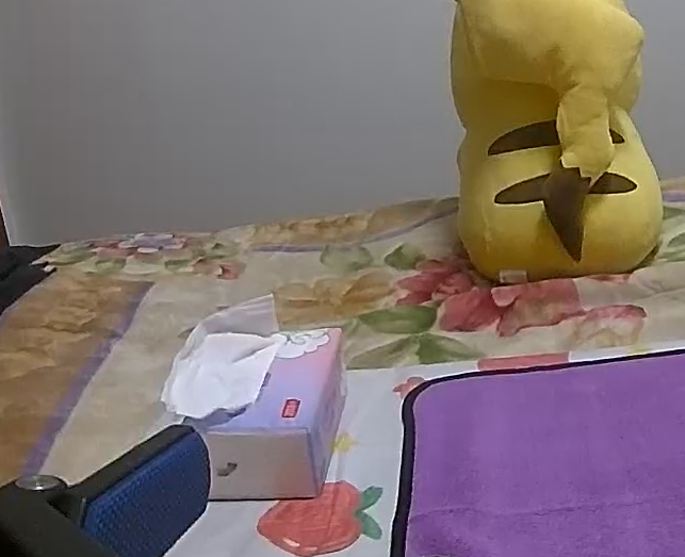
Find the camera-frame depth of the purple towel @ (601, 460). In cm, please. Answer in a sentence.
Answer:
Looking through the camera, the purple towel @ (601, 460) is about 48.7 centimetres away.
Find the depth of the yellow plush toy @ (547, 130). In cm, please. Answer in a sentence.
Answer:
Looking through the camera, the yellow plush toy @ (547, 130) is about 81.6 centimetres away.
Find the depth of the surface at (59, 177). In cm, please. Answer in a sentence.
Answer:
Looking through the camera, the surface at (59, 177) is about 197.0 centimetres away.
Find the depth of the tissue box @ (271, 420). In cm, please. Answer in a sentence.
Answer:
Looking through the camera, the tissue box @ (271, 420) is about 49.9 centimetres away.
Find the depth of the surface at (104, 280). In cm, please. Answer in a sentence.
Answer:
Looking through the camera, the surface at (104, 280) is about 97.6 centimetres away.
